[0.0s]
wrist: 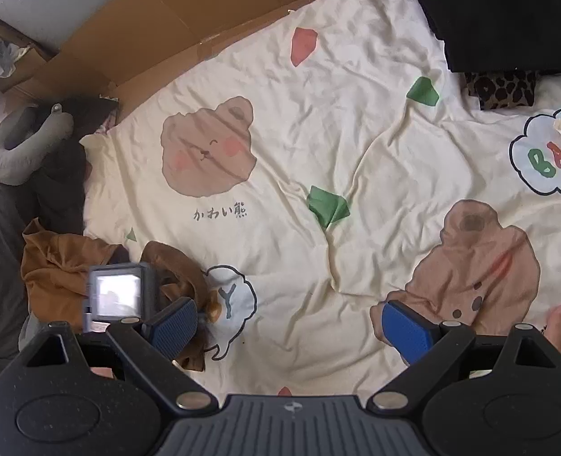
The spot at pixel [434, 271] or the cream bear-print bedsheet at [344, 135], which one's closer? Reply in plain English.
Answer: The cream bear-print bedsheet at [344, 135] and the spot at pixel [434, 271] differ in depth, and the closer of them is the spot at pixel [434, 271].
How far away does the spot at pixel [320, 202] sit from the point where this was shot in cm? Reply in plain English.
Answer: The spot at pixel [320, 202] is at a depth of 45.2 centimeters.
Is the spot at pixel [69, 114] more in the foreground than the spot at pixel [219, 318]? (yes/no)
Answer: No.
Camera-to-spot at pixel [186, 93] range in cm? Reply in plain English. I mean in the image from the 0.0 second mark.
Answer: The distance from the camera to the spot at pixel [186, 93] is 61.6 centimeters.
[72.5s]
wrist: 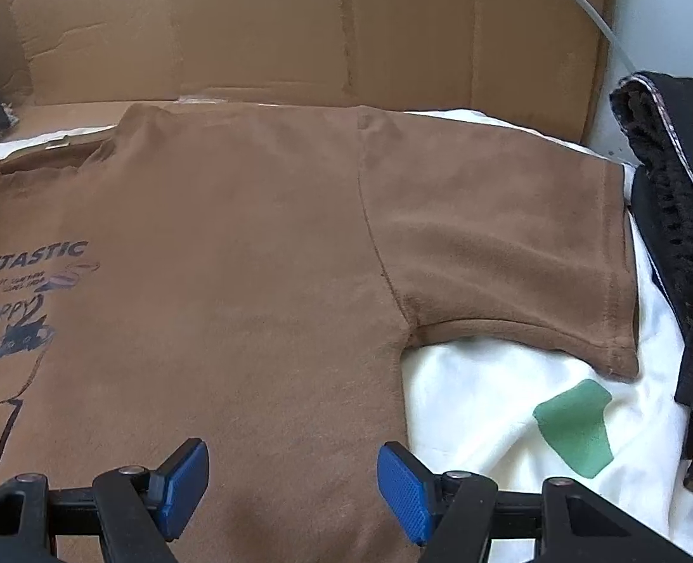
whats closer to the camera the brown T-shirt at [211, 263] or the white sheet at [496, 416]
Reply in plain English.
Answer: Of the brown T-shirt at [211, 263] and the white sheet at [496, 416], the lower depth value goes to the white sheet.
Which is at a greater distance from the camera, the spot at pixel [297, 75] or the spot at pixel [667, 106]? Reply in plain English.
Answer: Between the spot at pixel [297, 75] and the spot at pixel [667, 106], the greater distance from the camera belongs to the spot at pixel [297, 75].
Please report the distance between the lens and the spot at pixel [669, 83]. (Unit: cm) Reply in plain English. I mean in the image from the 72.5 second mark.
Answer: Along the camera's viewing axis, the spot at pixel [669, 83] is 21.3 centimeters out.
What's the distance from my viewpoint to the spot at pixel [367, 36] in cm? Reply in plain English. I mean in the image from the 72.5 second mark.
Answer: The image puts the spot at pixel [367, 36] at a depth of 39.9 centimeters.
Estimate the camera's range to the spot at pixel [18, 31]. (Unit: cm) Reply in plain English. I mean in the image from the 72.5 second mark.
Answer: From where the picture was taken, the spot at pixel [18, 31] is about 50.3 centimeters away.
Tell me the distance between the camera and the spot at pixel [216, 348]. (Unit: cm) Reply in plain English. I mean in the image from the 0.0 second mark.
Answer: The distance from the camera to the spot at pixel [216, 348] is 47.8 centimeters.
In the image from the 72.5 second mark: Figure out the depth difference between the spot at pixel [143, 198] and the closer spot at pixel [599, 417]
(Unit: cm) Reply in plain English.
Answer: The depth offset of the spot at pixel [143, 198] relative to the spot at pixel [599, 417] is 12.2 centimeters.
